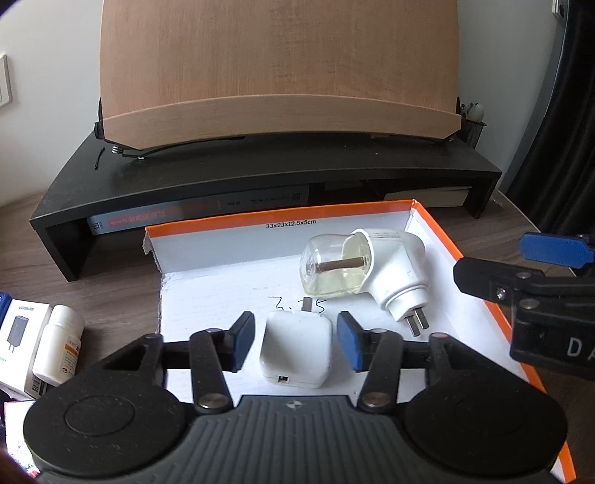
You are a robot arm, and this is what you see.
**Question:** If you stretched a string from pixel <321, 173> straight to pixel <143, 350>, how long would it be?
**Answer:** 17.0 centimeters

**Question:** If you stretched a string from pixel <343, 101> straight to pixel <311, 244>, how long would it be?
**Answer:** 14.5 centimeters

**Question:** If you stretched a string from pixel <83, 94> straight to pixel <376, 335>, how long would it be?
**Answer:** 42.1 centimeters

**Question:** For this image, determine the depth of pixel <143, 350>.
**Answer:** 8.4 centimeters

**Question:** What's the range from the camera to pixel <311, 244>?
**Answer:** 17.6 centimeters

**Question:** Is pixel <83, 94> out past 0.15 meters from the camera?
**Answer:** yes

